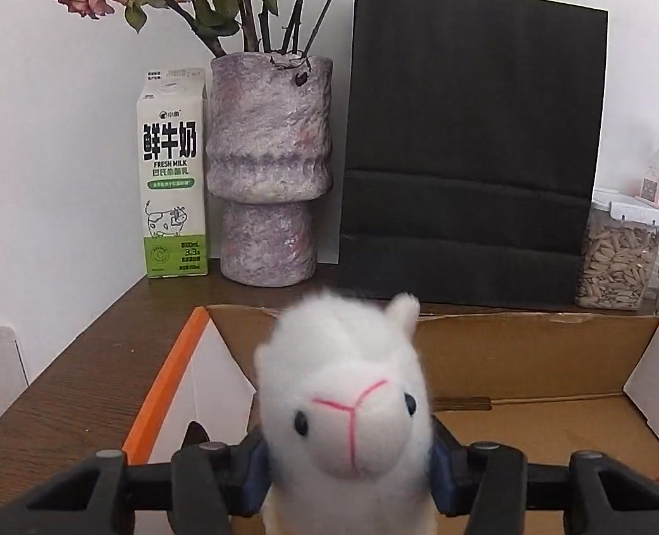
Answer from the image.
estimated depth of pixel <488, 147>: 17 inches.
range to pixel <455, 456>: 4 inches.
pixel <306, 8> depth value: 19 inches.
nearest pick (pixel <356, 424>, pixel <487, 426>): Pixel <356, 424>.
